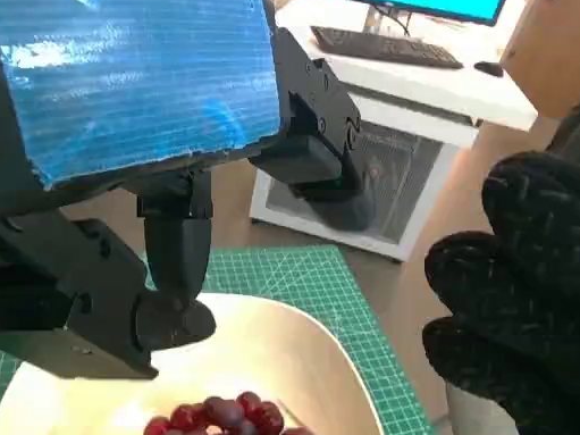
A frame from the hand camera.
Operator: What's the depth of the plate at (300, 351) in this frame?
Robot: 0.357 m
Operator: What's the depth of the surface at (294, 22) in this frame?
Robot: 1.291 m
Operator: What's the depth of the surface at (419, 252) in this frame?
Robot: 1.926 m
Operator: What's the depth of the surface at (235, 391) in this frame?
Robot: 0.353 m
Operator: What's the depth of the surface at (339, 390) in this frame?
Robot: 0.328 m
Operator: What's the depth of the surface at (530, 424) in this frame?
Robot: 0.094 m
